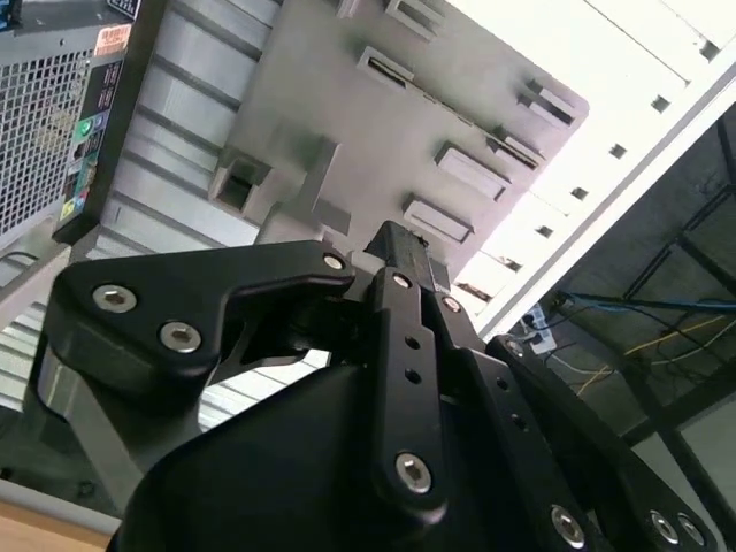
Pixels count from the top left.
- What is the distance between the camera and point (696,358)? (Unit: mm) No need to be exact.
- 1413 millimeters
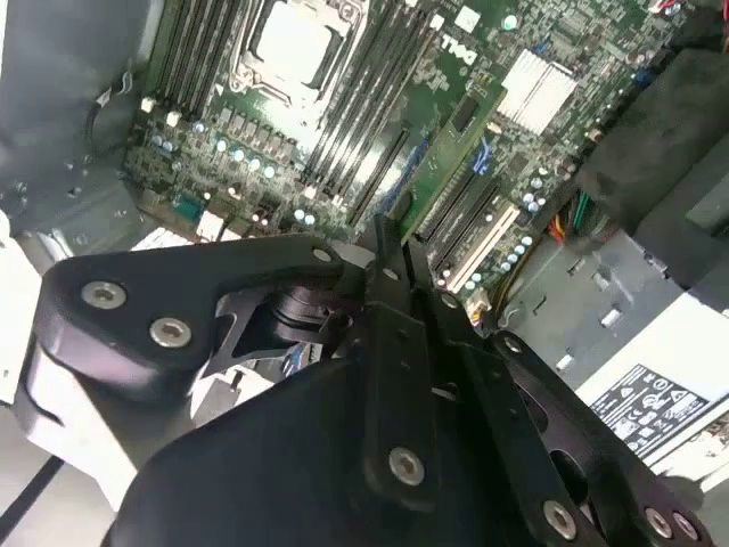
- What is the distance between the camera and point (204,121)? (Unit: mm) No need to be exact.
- 344 millimeters
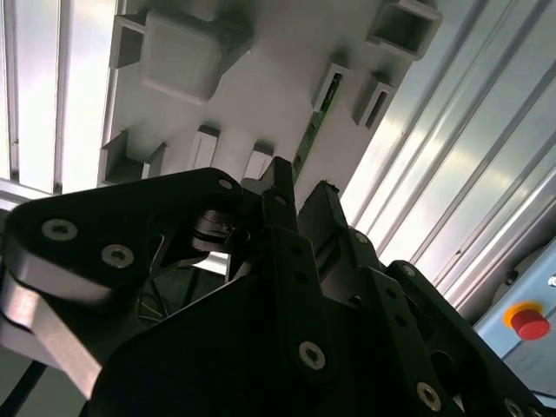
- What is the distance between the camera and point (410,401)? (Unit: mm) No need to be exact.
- 62 millimeters
